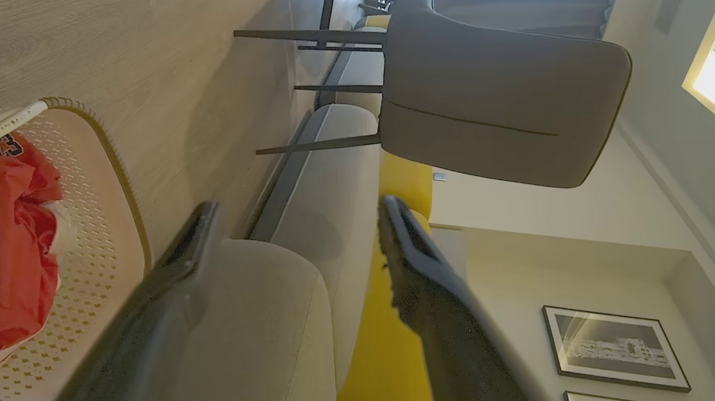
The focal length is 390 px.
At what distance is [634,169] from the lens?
3.301 meters

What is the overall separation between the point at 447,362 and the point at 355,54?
7.875 ft

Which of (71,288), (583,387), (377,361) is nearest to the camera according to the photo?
(71,288)

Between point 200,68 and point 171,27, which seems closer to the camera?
point 171,27

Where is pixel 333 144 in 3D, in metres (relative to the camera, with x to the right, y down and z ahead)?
(-0.082, -0.186, 1.275)

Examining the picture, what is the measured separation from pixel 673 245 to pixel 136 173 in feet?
10.455

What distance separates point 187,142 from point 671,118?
365.5 centimetres

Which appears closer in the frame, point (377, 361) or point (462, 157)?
point (462, 157)

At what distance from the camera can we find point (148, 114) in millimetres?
687

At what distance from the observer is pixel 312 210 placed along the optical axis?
1275mm

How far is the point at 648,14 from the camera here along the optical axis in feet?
10.943

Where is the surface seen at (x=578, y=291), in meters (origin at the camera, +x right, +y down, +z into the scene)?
(1.457, 0.598, 2.839)

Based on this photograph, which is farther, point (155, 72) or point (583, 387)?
point (583, 387)

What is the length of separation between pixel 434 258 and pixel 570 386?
2.769 meters

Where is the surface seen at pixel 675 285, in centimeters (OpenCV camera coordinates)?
(205.3, 54.4, 278.8)

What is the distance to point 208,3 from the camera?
84.8 cm

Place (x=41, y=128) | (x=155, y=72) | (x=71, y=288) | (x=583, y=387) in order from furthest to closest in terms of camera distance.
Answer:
(x=583, y=387)
(x=155, y=72)
(x=71, y=288)
(x=41, y=128)

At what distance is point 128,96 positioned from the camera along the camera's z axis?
0.627 m

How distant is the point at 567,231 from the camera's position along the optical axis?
9.115 ft

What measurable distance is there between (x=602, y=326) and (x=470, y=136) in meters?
2.219

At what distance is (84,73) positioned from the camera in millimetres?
523

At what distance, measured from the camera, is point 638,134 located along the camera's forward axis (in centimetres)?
354.8

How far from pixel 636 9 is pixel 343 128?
10.338 feet
